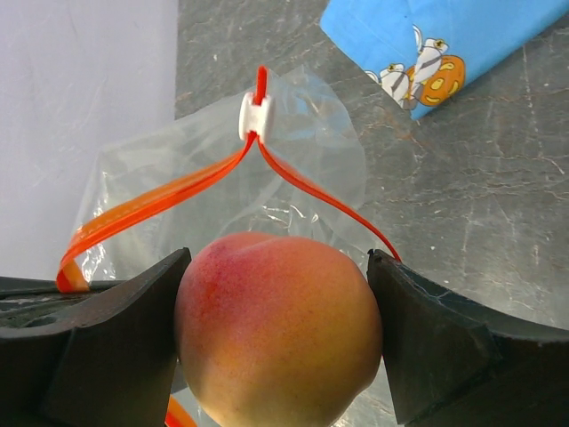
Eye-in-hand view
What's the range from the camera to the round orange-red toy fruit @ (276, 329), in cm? about 9.5 cm
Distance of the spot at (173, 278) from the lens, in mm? about 119 mm
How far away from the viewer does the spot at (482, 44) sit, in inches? about 8.2 in
